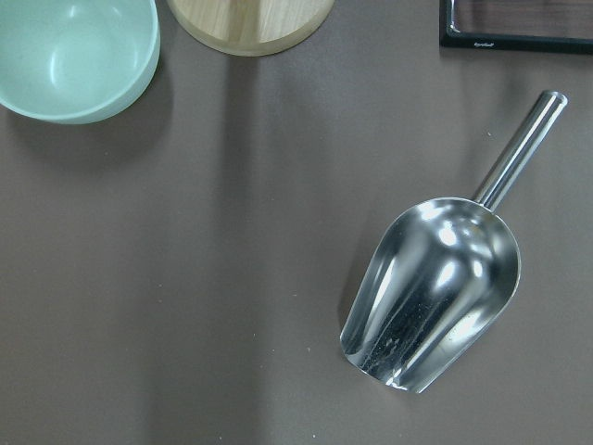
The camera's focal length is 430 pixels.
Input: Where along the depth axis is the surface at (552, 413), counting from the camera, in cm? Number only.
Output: 32.3
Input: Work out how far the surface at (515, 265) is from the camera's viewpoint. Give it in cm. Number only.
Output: 29.2
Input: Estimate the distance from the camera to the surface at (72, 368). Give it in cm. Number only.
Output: 32.8
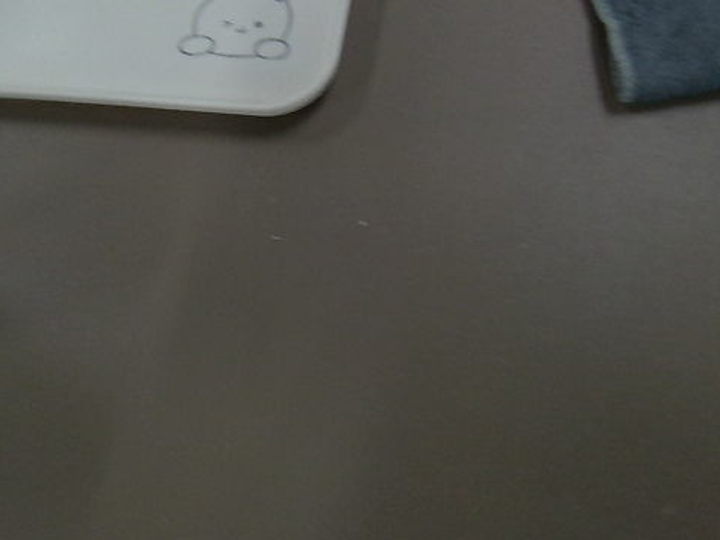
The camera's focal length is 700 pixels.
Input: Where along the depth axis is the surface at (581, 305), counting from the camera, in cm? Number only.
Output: 30.3
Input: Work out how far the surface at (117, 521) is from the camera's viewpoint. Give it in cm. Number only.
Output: 30.5
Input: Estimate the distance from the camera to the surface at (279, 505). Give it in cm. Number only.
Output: 29.8
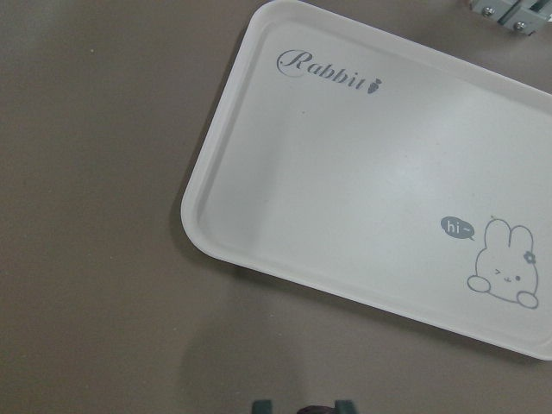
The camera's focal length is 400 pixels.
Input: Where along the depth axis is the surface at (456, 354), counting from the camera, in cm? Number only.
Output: 28.7
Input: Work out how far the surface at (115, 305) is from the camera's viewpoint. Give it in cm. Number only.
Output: 25.9
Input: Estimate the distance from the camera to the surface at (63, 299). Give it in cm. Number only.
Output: 25.5
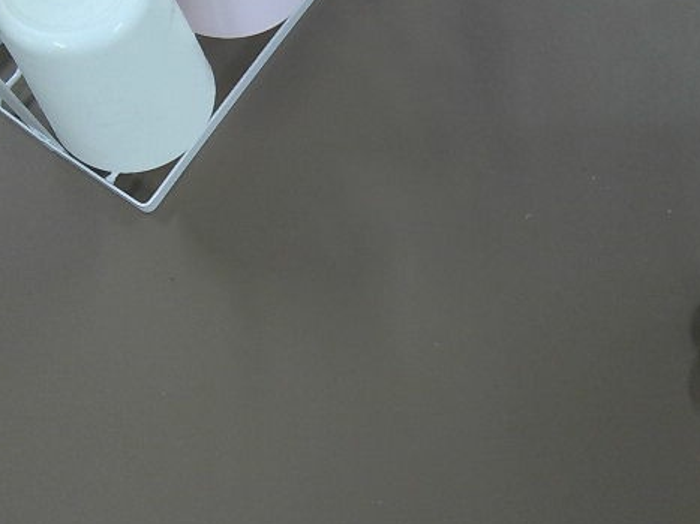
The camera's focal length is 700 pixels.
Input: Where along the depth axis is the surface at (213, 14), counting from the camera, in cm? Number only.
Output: 29.5
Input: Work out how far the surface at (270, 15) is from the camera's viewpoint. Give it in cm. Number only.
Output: 30.6
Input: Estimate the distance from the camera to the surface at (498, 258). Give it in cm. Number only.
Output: 39.8
